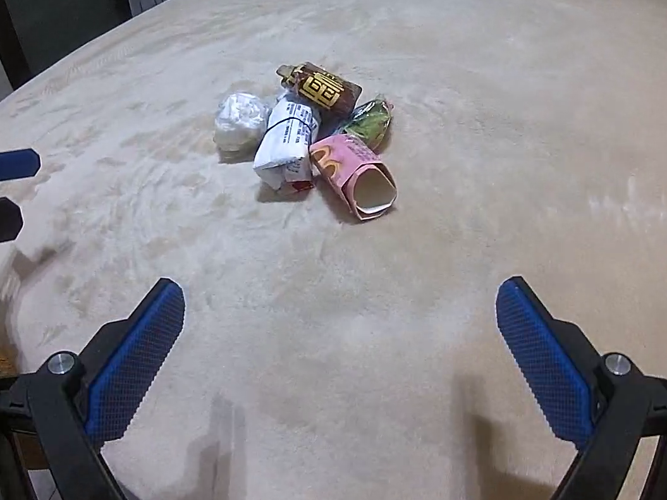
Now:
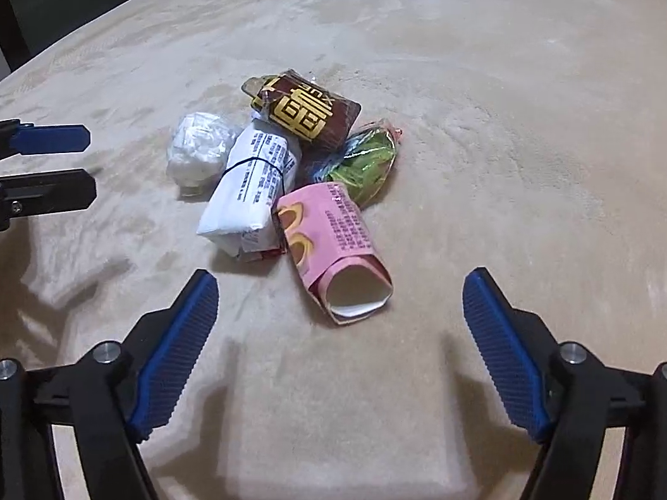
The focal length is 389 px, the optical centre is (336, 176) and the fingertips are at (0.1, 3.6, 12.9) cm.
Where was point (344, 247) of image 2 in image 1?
[364, 160]
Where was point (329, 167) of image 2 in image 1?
[343, 127]
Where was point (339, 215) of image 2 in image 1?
[357, 147]
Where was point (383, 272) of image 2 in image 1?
[390, 180]
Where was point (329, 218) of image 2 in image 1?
[350, 149]
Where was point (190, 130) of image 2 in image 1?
[234, 105]
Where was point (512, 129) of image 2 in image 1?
[478, 102]
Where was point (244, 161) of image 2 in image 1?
[284, 120]
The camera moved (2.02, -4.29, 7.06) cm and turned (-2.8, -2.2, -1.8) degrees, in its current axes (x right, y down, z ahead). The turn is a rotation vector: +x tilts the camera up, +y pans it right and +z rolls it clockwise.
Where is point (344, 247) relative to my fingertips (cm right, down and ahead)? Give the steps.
Same point in image 1: (364, 160)
Lens distortion: small
Without the rotation = (364, 160) rotated by (2.8, 2.2, 1.8) degrees = (380, 142)
Parallax in y = 142 − 247 = -105 px
Pixels from centre = 142 − 176 = -34 px
Depth = (focal length × move down − pixels from centre × move ahead) / parallax = (389 × (-4.29) − (-34) × 7.06) / (-105) = (-1668.81 − (-240.04)) / (-105) = -1428.77 / (-105) = 13.6 cm
Right of the camera = (x − centre x) × depth / focal length = (344 − 336) × 13.6 / 389 = 0.3 cm
Down from the camera = (y − centre y) × depth / focal length = (247 − 176) × 13.6 / 389 = 2.5 cm
Offset = (right, down, depth) − fingertips = (0.3, 2.5, 13.6) − (0.1, 3.6, 12.9) = (0.2, -1.1, 0.7) cm
Is that point where the fingertips would close? maybe
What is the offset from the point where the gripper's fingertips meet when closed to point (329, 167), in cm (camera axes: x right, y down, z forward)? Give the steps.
Same point in image 1: (343, 127)
Lens distortion: small
Without the rotation = (343, 127) rotated by (2.8, 2.2, 1.8) degrees = (360, 108)
Parallax in y = 108 − 167 = -59 px
Pixels from centre = 108 − 176 = -68 px
Depth = (focal length × move down − pixels from centre × move ahead) / parallax = (389 × (-4.29) − (-68) × 7.06) / (-59) = (-1668.81 − (-480.08)) / (-59) = -1188.73 / (-59) = 20.1 cm
Right of the camera = (x − centre x) × depth / focal length = (329 − 336) × 20.1 / 389 = -0.4 cm
Down from the camera = (y − centre y) × depth / focal length = (167 − 176) × 20.1 / 389 = -0.5 cm
Offset = (right, down, depth) − fingertips = (-0.4, -0.5, 20.1) − (0.1, 3.6, 12.9) = (-0.5, -4.1, 7.2) cm
Is that point where the fingertips would close? no
